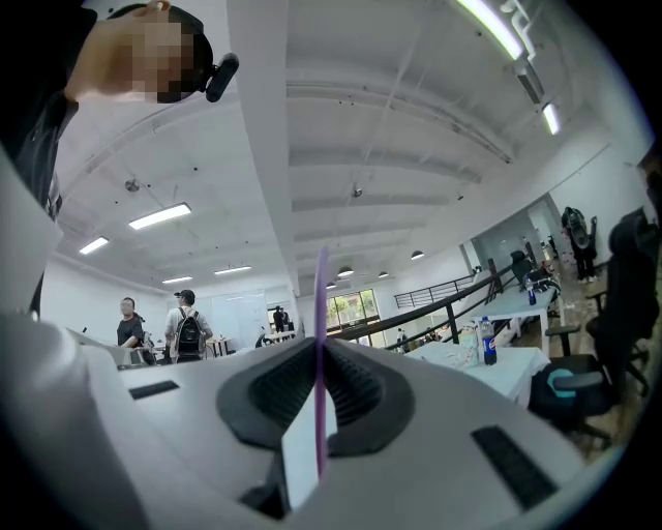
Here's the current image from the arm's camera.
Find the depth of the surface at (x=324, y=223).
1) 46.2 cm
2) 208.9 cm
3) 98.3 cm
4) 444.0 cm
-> 4
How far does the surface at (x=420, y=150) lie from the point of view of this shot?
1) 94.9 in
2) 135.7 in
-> 1
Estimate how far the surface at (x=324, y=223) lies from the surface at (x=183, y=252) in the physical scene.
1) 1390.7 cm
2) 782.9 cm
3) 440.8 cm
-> 3
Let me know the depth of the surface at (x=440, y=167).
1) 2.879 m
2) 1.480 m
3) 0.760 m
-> 1
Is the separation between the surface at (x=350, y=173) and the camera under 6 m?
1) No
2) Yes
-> 2
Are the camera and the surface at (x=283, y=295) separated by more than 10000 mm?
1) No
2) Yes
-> 1
